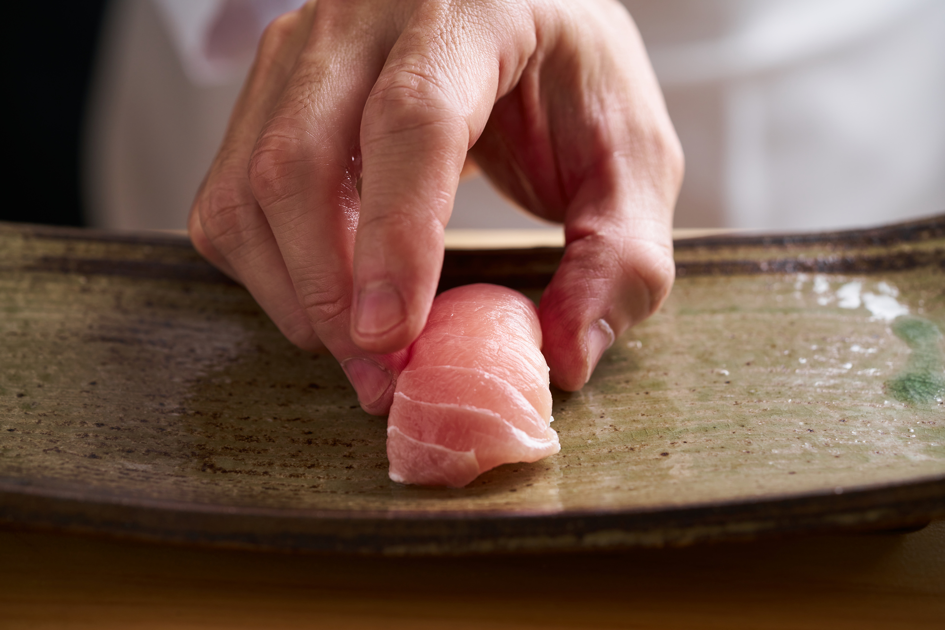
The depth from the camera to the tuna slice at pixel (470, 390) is 0.184 m.
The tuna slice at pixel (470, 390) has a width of 0.031 m.
